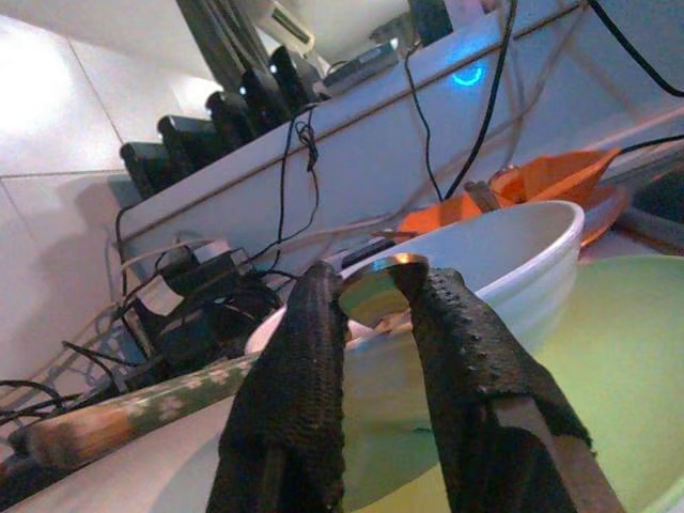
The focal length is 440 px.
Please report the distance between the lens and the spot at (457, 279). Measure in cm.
The depth is 9.7 centimeters.
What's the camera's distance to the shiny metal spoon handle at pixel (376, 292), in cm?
9.9 centimeters.
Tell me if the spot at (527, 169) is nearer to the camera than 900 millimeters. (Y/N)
Y
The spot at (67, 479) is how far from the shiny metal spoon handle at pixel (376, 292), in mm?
That's roughly 361 millimeters.
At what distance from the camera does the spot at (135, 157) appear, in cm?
I'd say 72.1 centimeters.
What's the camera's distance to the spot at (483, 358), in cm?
6.5 centimeters.
